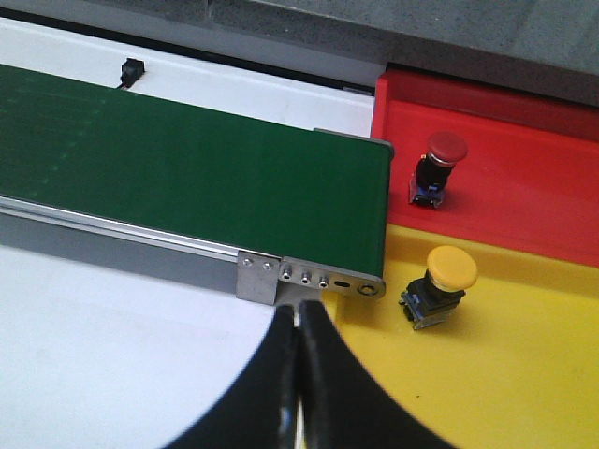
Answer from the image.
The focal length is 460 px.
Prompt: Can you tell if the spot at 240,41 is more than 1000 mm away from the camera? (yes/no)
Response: No.

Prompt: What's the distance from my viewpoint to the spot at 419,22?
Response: 539 mm.

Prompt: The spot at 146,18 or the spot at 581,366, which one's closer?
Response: The spot at 581,366.

